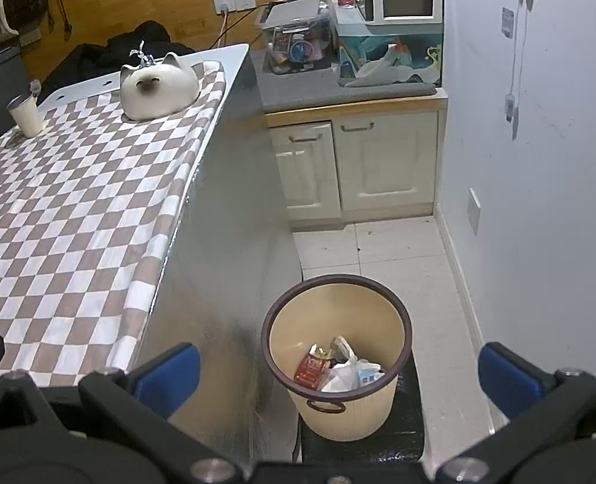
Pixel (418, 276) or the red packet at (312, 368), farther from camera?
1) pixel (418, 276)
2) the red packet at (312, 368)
1
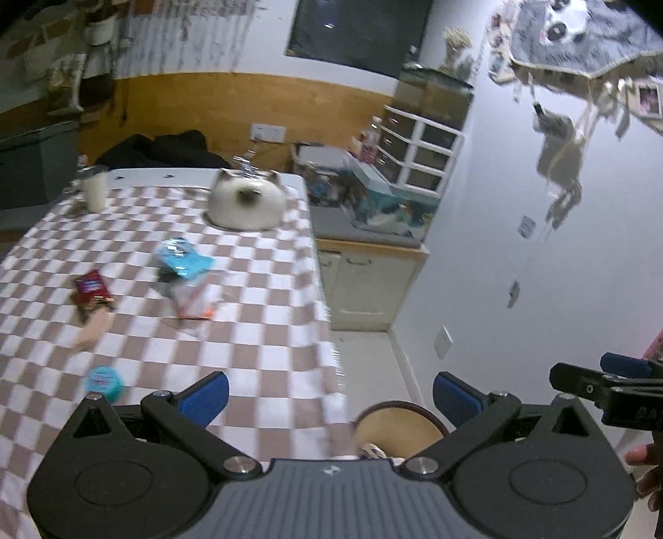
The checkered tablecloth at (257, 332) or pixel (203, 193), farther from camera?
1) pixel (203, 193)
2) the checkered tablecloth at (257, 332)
1
